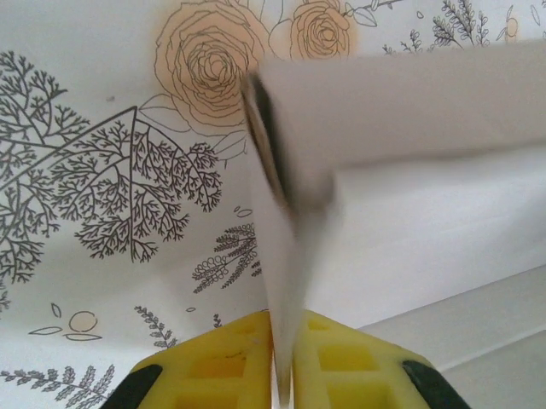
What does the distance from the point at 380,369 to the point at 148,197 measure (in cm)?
8.1

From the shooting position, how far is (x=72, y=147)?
0.092 meters

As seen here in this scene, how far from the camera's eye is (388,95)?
0.132m

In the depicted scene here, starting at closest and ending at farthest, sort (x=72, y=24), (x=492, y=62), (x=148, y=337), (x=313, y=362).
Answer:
(x=313, y=362) → (x=72, y=24) → (x=148, y=337) → (x=492, y=62)

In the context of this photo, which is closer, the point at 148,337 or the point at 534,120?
the point at 148,337

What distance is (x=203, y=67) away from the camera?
104mm

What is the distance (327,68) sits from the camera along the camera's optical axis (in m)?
0.131

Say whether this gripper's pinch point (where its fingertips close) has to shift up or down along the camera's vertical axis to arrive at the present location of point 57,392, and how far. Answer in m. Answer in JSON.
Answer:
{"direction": "down", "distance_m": 0.024}

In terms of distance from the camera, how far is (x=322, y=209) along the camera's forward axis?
133 mm

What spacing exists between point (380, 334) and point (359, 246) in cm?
4.4

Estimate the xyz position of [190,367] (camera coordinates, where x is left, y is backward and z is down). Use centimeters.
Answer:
(1.6, -6.4, 3.1)

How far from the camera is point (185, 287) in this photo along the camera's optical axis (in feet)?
0.381

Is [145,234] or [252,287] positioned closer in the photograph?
[145,234]

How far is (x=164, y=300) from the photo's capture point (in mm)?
113

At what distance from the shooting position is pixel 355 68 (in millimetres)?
132

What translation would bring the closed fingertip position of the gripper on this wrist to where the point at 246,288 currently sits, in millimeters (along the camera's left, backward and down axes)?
(13, -34, -2)

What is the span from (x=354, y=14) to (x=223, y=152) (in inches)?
2.91

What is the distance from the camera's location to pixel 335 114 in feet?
0.431

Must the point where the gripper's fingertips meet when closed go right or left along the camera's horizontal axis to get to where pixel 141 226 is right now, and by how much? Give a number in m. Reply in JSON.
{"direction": "left", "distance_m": 0.045}

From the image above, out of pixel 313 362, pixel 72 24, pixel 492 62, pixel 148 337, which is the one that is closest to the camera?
pixel 313 362

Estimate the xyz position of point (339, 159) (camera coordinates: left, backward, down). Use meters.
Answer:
(-0.025, -0.131, -0.018)

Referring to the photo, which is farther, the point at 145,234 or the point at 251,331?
the point at 145,234

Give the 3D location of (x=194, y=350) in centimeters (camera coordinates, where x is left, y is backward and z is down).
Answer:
(1.7, -6.9, 3.1)

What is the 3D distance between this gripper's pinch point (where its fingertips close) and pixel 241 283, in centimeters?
3.6

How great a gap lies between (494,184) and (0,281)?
17.6cm

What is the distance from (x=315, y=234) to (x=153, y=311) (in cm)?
6.6

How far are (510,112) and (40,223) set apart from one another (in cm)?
17.4
